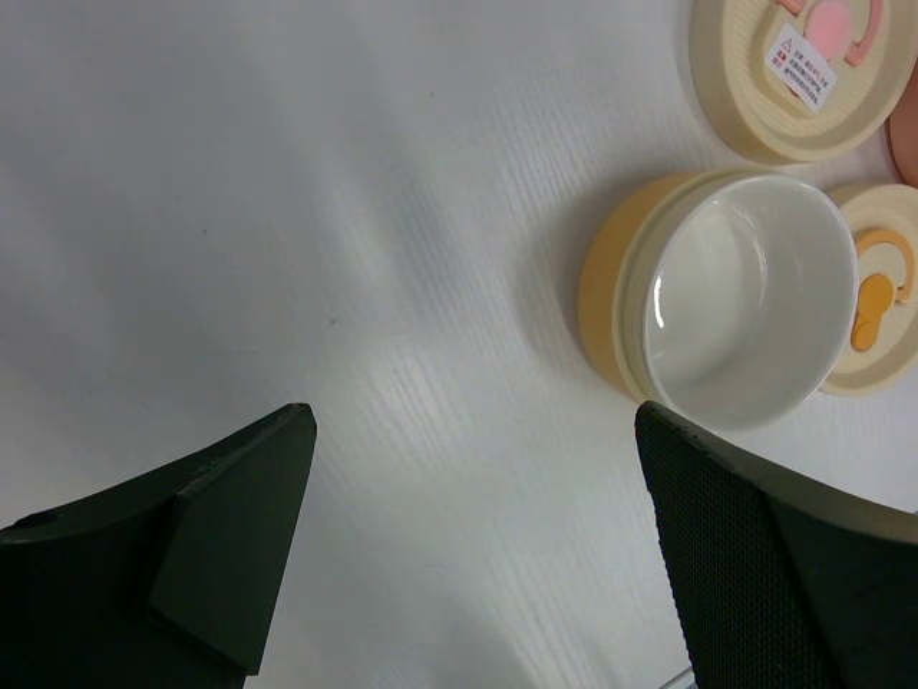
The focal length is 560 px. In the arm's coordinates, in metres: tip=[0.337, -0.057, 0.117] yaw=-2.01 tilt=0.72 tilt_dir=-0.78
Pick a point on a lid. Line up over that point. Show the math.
Lid: pixel (881, 214)
Spot straight below the gripper: (407, 345)
Gap right in the picture ≈ 0.247 m
Gap up in the picture ≈ 0.056 m
Picture right, in the arm's axes = (cos(yaw), sin(yaw)) = (cos(-2.01), sin(-2.01)) = (-0.425, -0.905)
Picture up, in the arm's axes = (-sin(yaw), cos(yaw)) = (0.905, -0.425)
Move = gap right * picture right + gap up * picture up = 0.247 * (-0.425, -0.905) + 0.056 * (0.905, -0.425) = (-0.054, -0.247) m
Goal = tip + move = (0.337, -0.057) + (-0.054, -0.247) = (0.283, -0.304) m
Length of the move = sqrt((-0.054)^2 + (-0.247)^2) = 0.253 m
Lined up before moving (within 0.02 m)? 0.253 >= 0.02, so no
